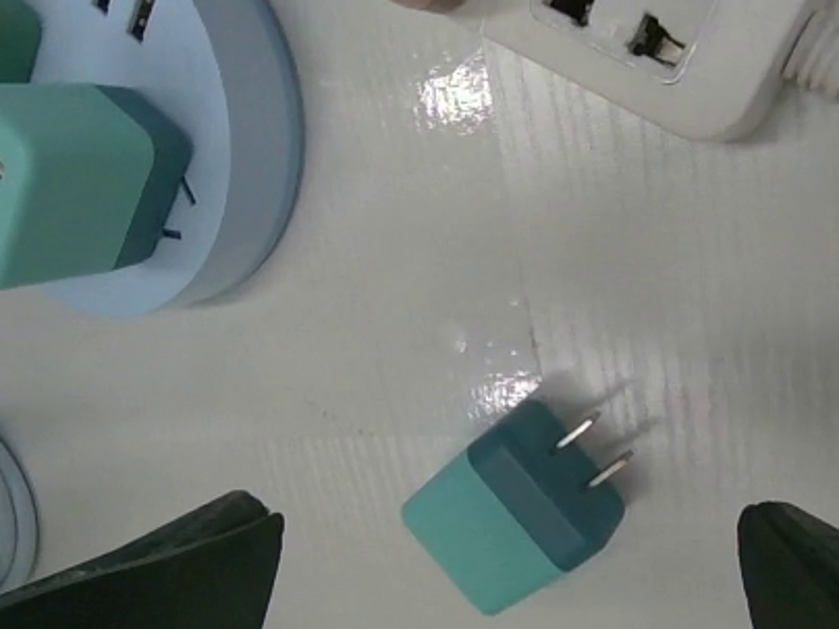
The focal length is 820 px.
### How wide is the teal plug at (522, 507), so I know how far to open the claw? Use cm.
Just about 4.8 cm.

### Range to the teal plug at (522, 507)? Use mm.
199 mm, roughly.

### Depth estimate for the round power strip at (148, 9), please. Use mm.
About 194 mm.

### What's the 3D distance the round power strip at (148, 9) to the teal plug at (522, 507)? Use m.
Estimated: 0.150 m.

